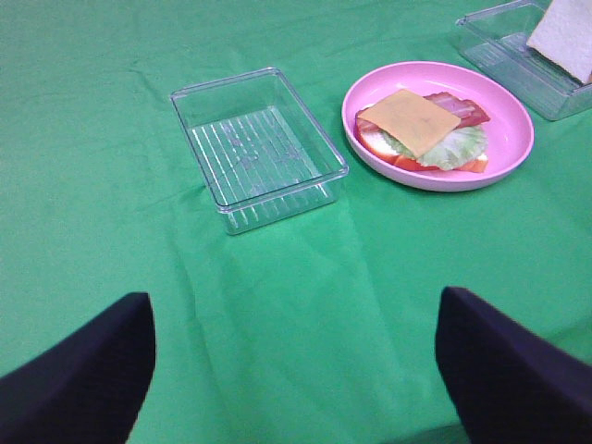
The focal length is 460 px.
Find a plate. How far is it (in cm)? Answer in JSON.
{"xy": [509, 129], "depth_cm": 53.0}
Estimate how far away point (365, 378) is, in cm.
35.6
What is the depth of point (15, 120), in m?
0.555
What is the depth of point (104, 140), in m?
0.533
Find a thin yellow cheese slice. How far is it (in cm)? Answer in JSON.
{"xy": [408, 116], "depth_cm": 51.0}
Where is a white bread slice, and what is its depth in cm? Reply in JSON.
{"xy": [561, 36], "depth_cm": 61.6}
